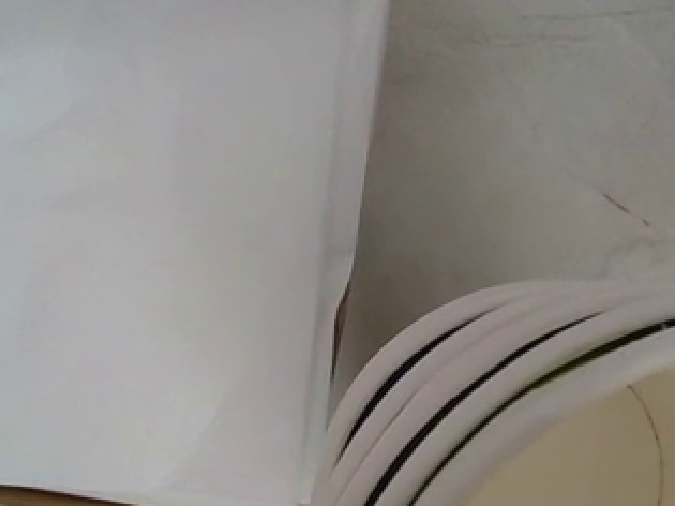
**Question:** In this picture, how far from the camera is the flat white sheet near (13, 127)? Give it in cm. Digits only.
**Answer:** 19.6

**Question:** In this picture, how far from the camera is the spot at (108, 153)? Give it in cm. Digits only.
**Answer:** 19.7

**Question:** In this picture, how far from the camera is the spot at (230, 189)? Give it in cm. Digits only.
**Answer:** 19.8

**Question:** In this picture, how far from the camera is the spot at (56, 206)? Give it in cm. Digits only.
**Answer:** 19.7

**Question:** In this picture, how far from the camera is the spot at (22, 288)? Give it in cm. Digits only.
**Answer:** 19.7

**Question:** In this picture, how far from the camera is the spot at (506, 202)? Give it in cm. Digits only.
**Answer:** 26.1

